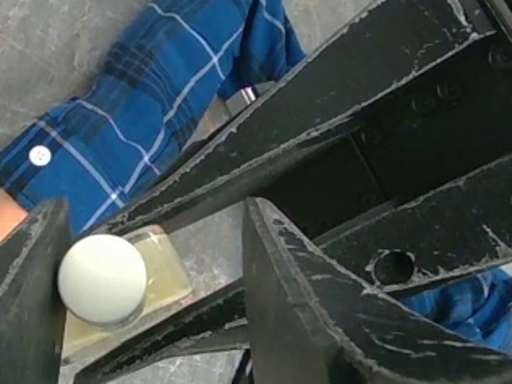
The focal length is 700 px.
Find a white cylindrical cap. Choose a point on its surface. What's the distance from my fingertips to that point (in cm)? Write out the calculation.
Where the fingertips would meet: at (157, 213), depth ≈ 14.9 cm
White cylindrical cap: at (101, 281), depth ≈ 12.3 cm
Ahead = object depth − fingertip depth = 12.3 − 14.9 = -2.6 cm
Right of the fingertips ≈ -1.0 cm
Down from the fingertips ≈ 0.9 cm
Distance = √(ahead² + right² + down²) = √((-2.6)² + (-1.0)² + 0.9²) = 2.9 cm
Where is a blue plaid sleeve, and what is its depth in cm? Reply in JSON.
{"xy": [209, 42], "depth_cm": 53.8}
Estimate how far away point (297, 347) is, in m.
0.084
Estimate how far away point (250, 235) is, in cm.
12.4
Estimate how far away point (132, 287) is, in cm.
12.4
